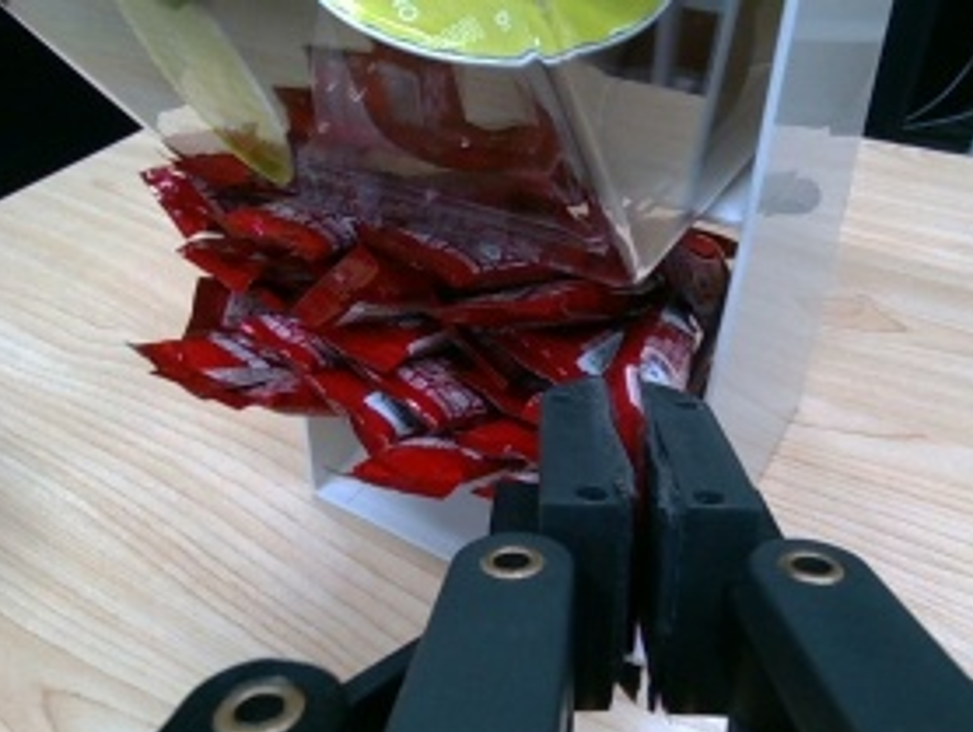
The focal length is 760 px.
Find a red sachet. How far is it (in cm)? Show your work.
Location: (425, 464)
Opposite edges: (355, 467), (498, 467)
Size in pixels = 498 − 355 = 143 px
Real size ≈ 3.0 cm
Depth = focal length × real size / size in pixels = 760 × 3.0 / 143 = 15.9 cm
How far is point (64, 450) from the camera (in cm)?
30.1
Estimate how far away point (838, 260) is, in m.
0.361
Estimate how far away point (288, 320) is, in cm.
18.3
